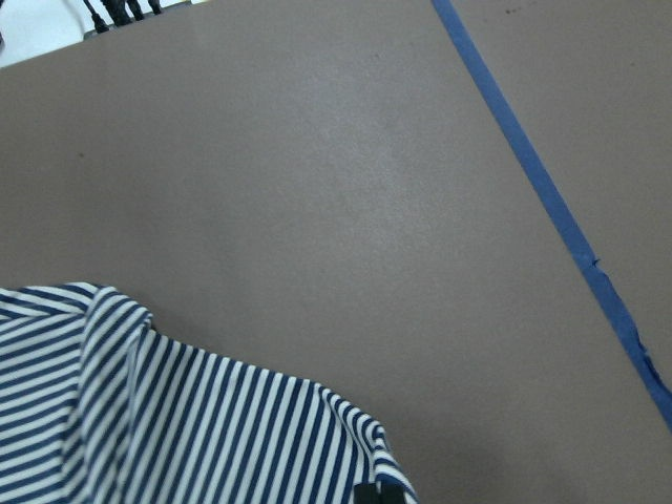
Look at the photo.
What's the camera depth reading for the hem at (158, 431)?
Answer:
20.3 cm
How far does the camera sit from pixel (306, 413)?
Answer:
20.3 cm
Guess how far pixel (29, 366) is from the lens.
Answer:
22.2 cm
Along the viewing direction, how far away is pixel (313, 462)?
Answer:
19.5 cm
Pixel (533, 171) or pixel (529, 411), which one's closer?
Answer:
Pixel (529, 411)
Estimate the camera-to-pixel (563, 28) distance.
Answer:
27.0 cm
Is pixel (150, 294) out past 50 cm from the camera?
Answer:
No
